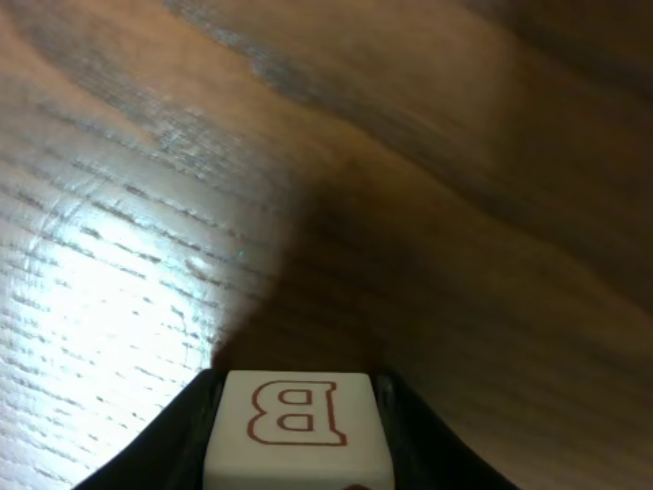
Operator: What distance is the B-marked block at (295, 417) from the camera at, in millimetres? Answer in a sentence.
Robot: The camera is 79 mm from the B-marked block at (295, 417).
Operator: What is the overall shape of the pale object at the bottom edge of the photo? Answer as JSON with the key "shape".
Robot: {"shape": "block"}
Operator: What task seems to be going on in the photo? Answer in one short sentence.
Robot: A gripper seems to be holding a lettered block over a wooden surface, perhaps to pick it up or place it.
Operator: Depth reading at point (276, 144), in millimetres? Answer in a sentence.
Robot: The camera is 83 mm from point (276, 144).
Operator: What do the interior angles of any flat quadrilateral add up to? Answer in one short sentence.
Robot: They add up to 360 degrees.
Operator: Give me the depth of point (544, 56). Answer in millimetres. Tell me briefly.
Robot: Depth: 82 mm.
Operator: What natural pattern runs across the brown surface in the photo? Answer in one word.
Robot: Woodgrain
